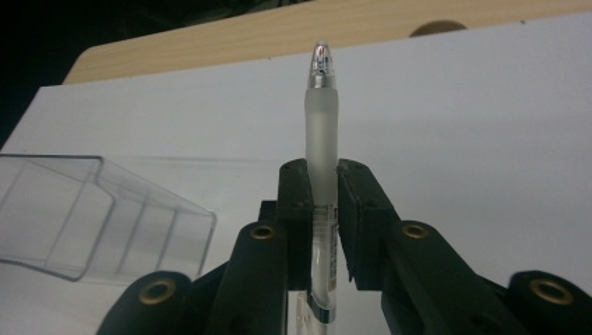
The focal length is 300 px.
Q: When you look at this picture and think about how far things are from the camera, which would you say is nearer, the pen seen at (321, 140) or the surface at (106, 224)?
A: the pen seen at (321, 140)
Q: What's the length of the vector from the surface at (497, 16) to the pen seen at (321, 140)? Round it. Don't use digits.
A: twenty-four centimetres
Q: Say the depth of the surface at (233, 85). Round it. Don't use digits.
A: twenty-nine centimetres
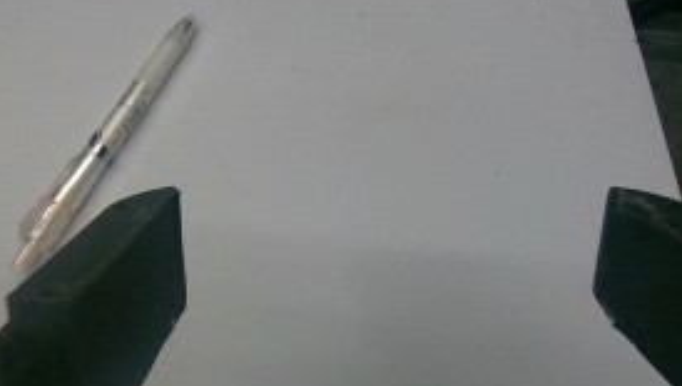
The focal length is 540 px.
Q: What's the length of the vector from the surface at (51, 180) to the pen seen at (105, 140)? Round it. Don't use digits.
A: three centimetres
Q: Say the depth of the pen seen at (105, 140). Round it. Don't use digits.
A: twenty-three centimetres
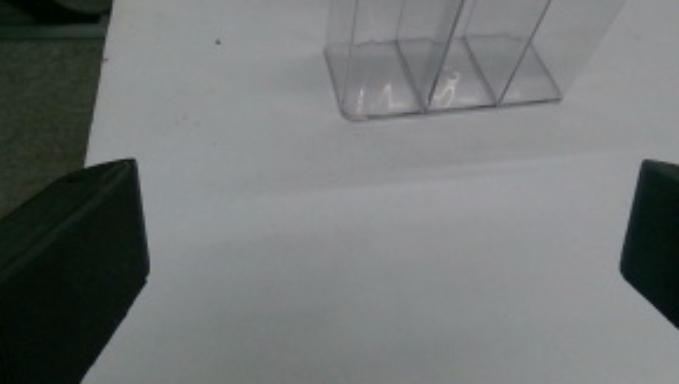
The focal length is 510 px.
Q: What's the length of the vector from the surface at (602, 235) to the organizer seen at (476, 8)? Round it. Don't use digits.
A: twelve centimetres
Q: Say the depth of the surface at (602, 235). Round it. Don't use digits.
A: twenty-three centimetres
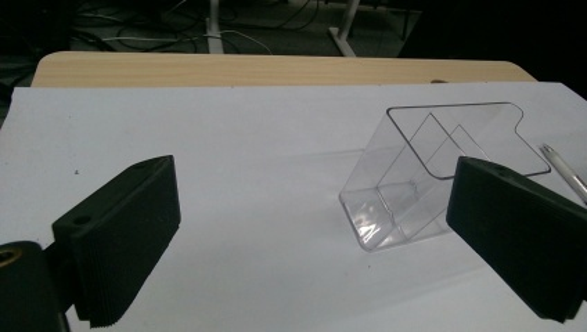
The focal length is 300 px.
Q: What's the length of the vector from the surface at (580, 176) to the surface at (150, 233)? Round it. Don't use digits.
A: forty-nine centimetres
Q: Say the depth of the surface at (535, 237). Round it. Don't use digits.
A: seven centimetres
